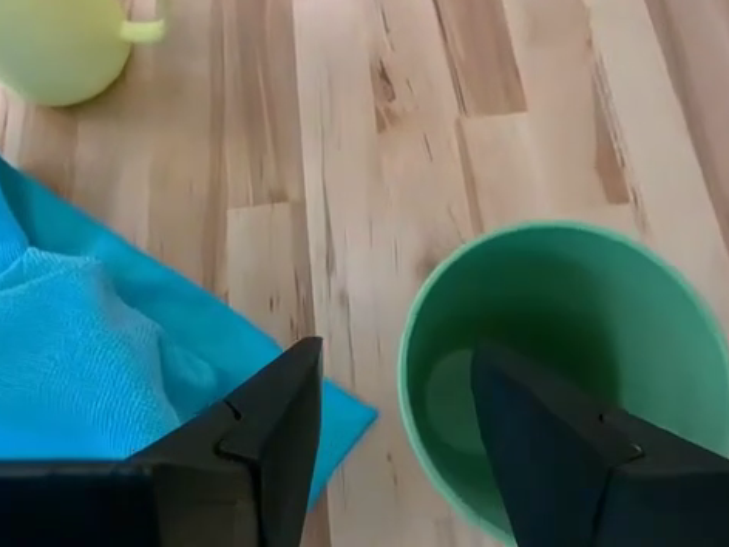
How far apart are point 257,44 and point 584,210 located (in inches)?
8.74

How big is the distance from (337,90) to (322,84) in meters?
0.011

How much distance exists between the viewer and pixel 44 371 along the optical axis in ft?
0.634

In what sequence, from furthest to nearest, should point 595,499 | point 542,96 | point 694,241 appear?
1. point 542,96
2. point 694,241
3. point 595,499

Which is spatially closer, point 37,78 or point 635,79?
point 37,78

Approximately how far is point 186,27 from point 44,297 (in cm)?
20.5

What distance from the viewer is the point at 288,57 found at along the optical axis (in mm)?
311

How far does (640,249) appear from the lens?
135 mm

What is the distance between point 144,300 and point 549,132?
244mm

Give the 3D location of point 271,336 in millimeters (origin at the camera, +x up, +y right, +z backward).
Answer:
(-32, -48, -257)

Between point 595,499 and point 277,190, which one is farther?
point 277,190

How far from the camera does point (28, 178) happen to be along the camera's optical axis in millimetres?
282

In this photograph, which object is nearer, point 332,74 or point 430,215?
point 430,215

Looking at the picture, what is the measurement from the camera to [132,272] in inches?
10.32

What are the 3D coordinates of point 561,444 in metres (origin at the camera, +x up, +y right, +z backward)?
(-0.024, 0.028, -0.070)

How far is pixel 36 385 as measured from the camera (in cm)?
19.3

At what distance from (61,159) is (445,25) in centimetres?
24.8

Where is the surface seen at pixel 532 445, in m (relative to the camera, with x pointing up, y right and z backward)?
(-0.027, 0.026, -0.078)

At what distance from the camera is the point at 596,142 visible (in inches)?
11.31

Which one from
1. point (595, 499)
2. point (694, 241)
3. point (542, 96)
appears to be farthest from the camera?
point (542, 96)

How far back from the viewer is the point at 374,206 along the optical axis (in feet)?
0.914

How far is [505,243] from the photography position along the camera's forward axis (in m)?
0.144
